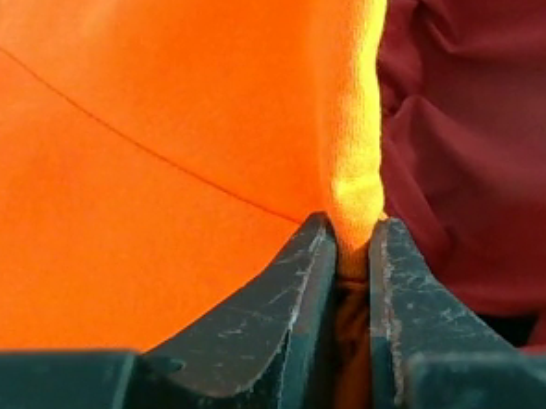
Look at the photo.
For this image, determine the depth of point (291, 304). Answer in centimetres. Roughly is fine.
10
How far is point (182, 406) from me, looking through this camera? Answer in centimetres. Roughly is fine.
4
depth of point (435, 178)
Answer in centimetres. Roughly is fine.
56
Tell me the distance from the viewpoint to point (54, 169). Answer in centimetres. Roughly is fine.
18
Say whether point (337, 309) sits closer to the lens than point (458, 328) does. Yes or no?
No
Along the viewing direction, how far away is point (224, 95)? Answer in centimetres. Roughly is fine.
16
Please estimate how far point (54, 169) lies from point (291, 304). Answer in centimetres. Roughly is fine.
10
